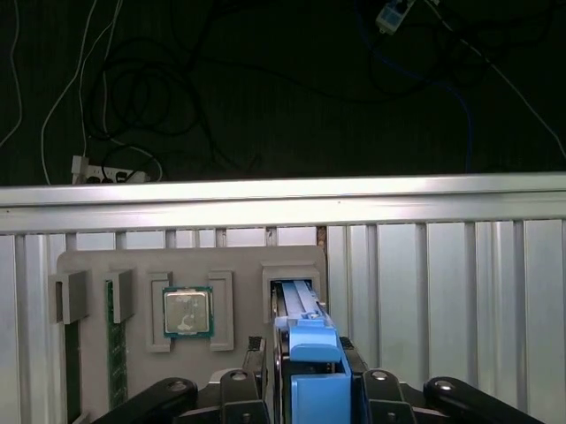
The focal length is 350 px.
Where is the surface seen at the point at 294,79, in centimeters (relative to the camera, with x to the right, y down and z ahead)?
(3.5, -43.7, 111.3)

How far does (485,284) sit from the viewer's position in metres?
0.280

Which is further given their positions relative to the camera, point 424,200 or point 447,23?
point 447,23

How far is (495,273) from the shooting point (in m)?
0.280

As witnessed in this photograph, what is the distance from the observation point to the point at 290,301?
187mm

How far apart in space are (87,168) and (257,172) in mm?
535

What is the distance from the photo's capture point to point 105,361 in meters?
0.266

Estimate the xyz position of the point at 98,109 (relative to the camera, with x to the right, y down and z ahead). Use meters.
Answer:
(-0.592, -0.343, 1.114)

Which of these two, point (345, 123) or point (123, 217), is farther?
point (345, 123)

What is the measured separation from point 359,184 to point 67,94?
1.185 metres

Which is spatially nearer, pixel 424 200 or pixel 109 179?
pixel 424 200

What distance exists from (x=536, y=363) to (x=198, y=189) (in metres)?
0.307

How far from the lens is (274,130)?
1114 millimetres

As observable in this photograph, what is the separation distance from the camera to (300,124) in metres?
1.116

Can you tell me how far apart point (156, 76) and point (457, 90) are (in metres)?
0.970

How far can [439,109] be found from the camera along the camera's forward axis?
1.125 meters

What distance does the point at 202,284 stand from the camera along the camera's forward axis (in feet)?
0.863

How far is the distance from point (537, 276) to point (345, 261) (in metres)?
0.157

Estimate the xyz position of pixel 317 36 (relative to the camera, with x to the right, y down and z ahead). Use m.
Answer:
(0.111, -0.576, 1.111)

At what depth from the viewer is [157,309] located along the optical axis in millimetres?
259

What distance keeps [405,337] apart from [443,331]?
0.103 ft
